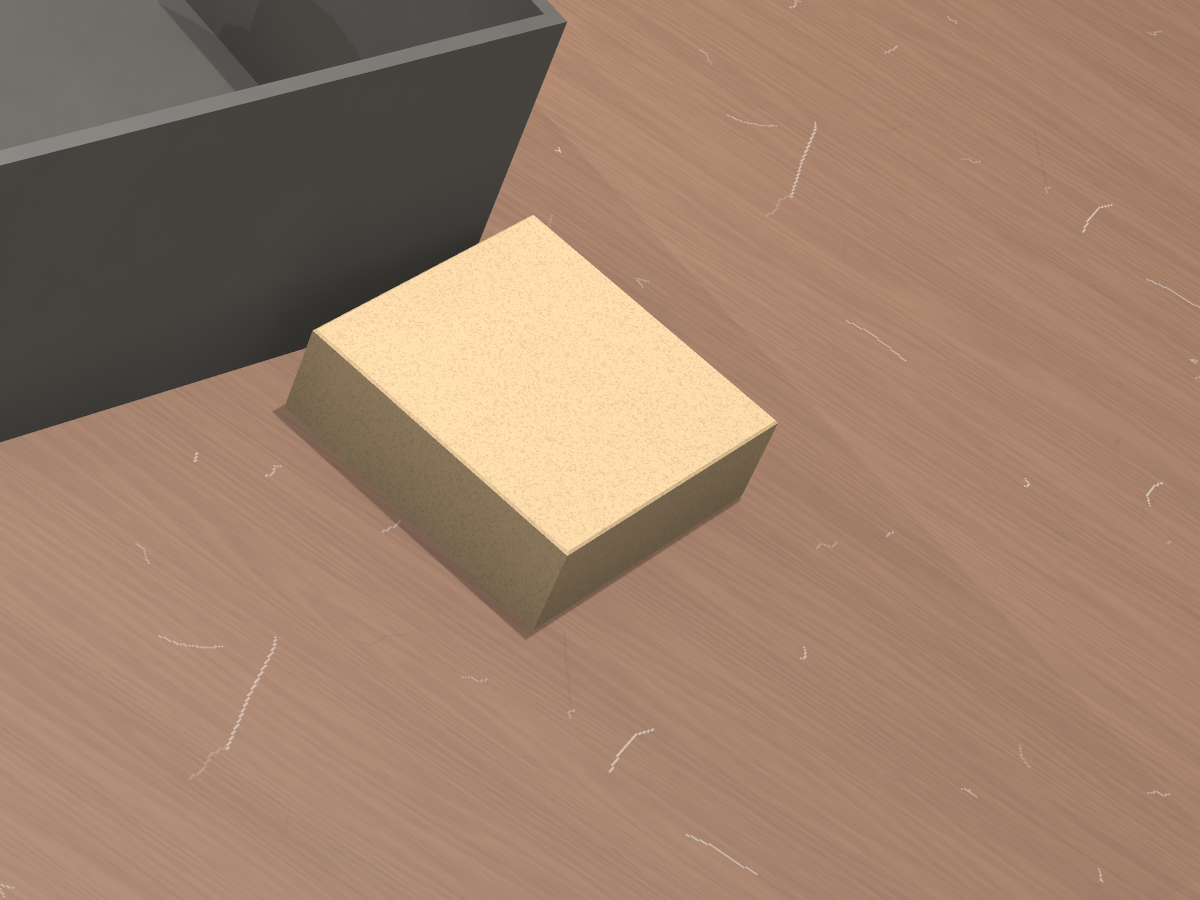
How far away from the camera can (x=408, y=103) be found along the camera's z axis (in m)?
1.104

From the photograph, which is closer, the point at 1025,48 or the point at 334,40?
the point at 334,40

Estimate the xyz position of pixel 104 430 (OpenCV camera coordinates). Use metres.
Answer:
(-0.149, -0.006, 1.114)

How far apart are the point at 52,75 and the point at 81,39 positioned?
23mm

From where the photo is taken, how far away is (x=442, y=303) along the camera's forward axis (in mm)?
1149

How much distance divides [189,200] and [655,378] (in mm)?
169

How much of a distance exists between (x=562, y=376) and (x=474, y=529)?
6.2cm

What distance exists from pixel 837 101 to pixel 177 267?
1.126 ft

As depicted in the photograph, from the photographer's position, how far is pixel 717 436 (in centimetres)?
114.6

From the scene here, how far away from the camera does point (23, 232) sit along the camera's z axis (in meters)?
1.029

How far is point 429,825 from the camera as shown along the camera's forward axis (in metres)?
1.046

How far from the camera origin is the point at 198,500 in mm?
1106

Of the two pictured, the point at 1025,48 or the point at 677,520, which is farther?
the point at 1025,48

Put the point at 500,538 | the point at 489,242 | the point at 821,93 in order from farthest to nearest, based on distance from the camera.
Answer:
the point at 821,93 → the point at 489,242 → the point at 500,538

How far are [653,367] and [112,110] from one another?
20.3 centimetres

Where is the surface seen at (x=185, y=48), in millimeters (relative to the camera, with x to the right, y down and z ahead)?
(-140, -135, 1248)

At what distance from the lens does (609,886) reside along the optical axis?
1051 mm

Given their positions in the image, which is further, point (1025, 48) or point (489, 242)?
point (1025, 48)

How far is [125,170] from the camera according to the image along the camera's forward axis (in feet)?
3.405

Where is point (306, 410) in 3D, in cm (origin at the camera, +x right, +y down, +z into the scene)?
(-9.0, -1.2, 113.9)

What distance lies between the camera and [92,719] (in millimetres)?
1034

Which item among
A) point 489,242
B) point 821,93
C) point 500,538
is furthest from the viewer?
point 821,93

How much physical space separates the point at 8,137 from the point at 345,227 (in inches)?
5.10
